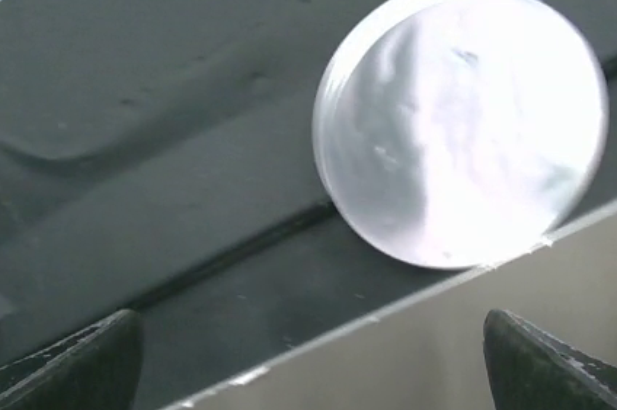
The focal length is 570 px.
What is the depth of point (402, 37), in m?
0.160
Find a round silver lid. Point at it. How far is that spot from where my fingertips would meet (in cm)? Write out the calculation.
Where the fingertips would meet: pixel (311, 330), depth ≈ 14.9 cm
Round silver lid: pixel (460, 121), depth ≈ 16.8 cm
Ahead = object depth − fingertip depth = 16.8 − 14.9 = 1.9 cm
Right of the fingertips ≈ 4.4 cm
Down from the fingertips ≈ -5.9 cm
Total distance = √(ahead² + right² + down²) = √(1.9² + 4.4² + (-5.9)²) = 7.6 cm
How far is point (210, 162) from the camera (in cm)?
19.0
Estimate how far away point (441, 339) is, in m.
0.184
